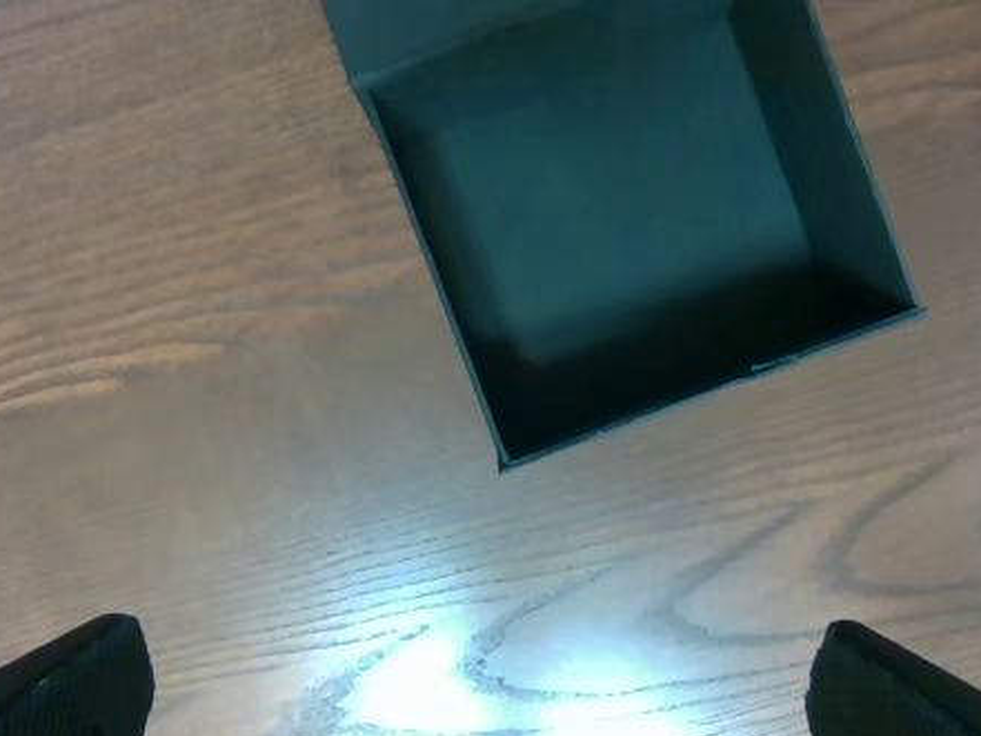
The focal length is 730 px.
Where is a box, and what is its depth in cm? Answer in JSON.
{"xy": [619, 141], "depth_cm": 38.9}
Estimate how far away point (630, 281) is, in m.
0.393
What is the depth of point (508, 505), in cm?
40.1
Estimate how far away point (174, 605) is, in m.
0.409
